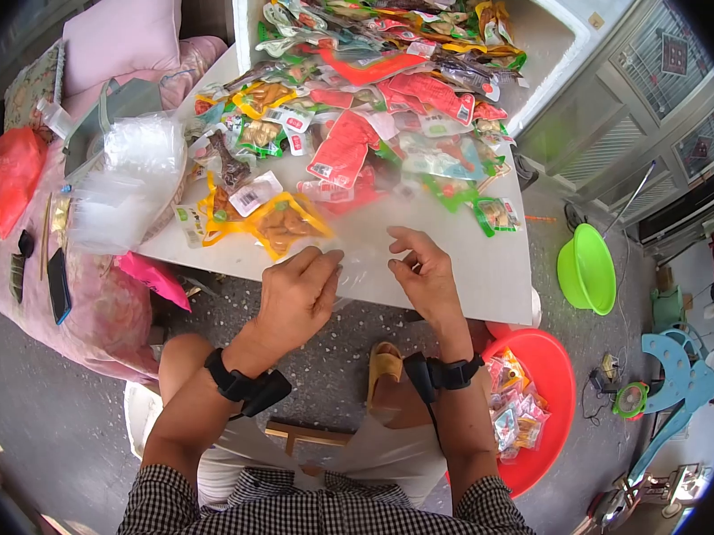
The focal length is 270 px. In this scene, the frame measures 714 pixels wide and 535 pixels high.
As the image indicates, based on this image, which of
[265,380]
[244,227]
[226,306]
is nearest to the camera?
[265,380]

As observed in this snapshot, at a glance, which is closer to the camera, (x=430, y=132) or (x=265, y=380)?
(x=265, y=380)

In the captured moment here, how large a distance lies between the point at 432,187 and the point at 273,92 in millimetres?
312

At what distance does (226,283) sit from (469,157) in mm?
755

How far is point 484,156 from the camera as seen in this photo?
0.445 meters

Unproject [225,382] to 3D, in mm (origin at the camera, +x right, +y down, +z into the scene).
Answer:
(-138, 122, 245)

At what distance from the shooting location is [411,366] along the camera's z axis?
1.112ft

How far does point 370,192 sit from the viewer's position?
42.6cm

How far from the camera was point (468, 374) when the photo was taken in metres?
0.298

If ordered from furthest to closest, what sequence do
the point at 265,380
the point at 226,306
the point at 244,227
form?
1. the point at 226,306
2. the point at 244,227
3. the point at 265,380

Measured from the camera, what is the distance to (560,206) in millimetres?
1255

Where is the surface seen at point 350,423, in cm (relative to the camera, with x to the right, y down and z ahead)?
(-1.8, 48.9, 75.6)

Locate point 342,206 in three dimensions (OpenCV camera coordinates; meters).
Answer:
(-0.022, -0.093, 0.409)

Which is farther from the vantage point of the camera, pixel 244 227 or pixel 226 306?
pixel 226 306

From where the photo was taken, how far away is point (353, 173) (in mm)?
402

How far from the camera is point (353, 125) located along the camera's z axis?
39.9cm

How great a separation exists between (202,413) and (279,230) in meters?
0.257

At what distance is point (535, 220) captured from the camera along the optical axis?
3.919 ft

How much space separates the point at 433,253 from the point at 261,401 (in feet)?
0.899

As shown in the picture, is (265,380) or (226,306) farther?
(226,306)

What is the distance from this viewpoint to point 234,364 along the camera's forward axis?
0.251 meters

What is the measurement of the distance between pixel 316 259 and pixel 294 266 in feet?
0.077

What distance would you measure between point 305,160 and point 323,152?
0.052 m
